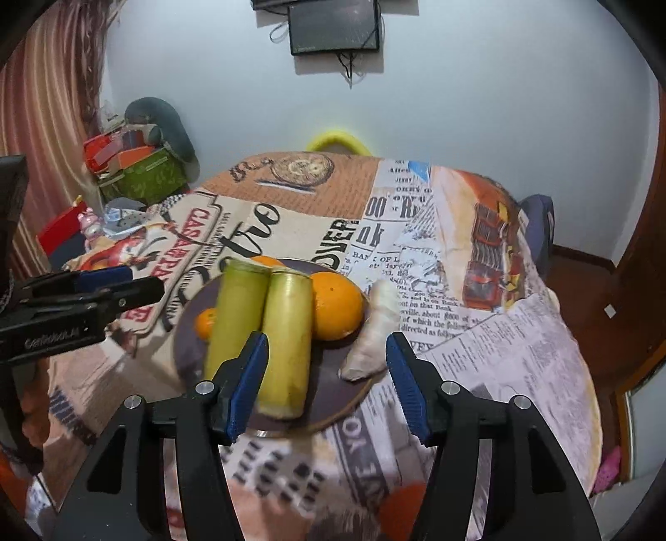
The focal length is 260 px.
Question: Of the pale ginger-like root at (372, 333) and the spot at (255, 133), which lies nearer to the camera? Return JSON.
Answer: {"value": "pale ginger-like root at (372, 333)"}

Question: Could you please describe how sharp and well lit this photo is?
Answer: The scene is evenly lit and fairly clear, though the image looks a little soft.

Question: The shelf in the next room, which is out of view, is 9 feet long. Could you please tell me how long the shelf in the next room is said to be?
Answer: 9 feet

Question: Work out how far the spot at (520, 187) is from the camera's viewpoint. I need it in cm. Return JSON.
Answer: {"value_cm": 101.8}

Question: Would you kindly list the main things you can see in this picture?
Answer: There are black gripper jaws with blue pads, a dark plate of produce, a newspaper-print tablecloth, a curtain, a pile of items in the corner and a dark device on the wall.

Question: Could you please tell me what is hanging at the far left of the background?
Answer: A striped curtain

